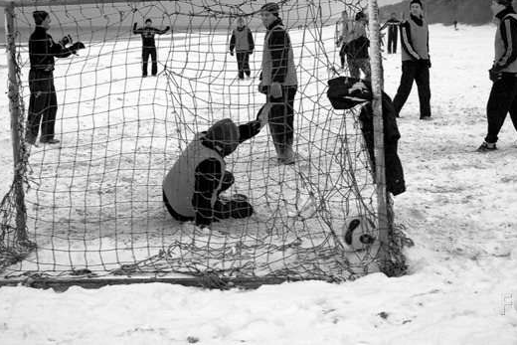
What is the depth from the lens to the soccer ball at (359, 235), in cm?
393.9
